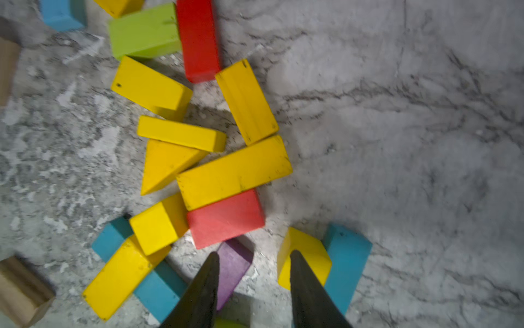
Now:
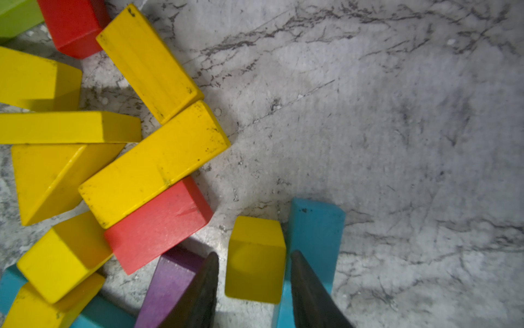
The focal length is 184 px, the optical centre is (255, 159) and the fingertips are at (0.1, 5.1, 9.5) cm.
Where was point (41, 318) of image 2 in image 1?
[137, 264]
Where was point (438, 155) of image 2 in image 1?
[454, 217]
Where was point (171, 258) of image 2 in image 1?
[230, 245]
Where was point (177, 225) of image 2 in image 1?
[241, 221]
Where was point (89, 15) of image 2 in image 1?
[214, 59]
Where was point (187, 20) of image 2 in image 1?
[278, 72]
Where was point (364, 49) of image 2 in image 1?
[408, 122]
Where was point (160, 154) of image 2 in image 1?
[241, 166]
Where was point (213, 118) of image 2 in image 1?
[285, 149]
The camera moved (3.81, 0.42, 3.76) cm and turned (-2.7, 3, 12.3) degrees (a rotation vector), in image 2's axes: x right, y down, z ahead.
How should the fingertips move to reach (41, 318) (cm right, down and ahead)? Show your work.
In image 1: (137, 264)
Lens distortion: small
Without the rotation = (137, 264) rotated by (2.7, -3, -12.3) degrees = (151, 279)
Parallax in x = 151 − 41 = 110 px
Pixels from centre = 151 − 255 = -104 px
Depth = (focal length × move right − pixels from centre × move ahead) / parallax = (184 × 3.81 − (-104) × 3.76) / 110 = (701.04 − (-391.04)) / 110 = 1092.08 / 110 = 9.9 cm
Right of the camera ≈ -11.5 cm
Down from the camera ≈ 8.0 cm
From the fingertips = (right, down, depth) − fingertips = (-11.5, 8.0, 9.9) − (0.1, 5.1, 9.5) = (-11.6, 2.9, 0.4) cm
Is that point where the fingertips would close? no
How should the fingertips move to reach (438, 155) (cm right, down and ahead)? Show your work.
In image 1: (454, 217)
Lens distortion: small, but non-square pixels can throw off triangulation
Estimated depth ≈ 11.6 cm
Right of the camera ≈ 11.7 cm
Down from the camera ≈ -0.2 cm
From the fingertips = (right, down, depth) − fingertips = (11.7, -0.2, 11.6) − (0.1, 5.1, 9.5) = (11.6, -5.3, 2.1) cm
Is that point where the fingertips would close? no
